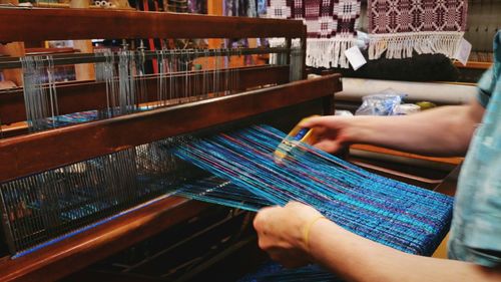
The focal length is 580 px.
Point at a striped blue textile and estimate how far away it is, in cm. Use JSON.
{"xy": [317, 188], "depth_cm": 97.8}
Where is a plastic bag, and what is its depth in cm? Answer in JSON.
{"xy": [380, 103], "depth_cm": 173.4}
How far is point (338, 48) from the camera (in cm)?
181.8
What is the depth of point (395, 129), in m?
1.093
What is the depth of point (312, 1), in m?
1.820
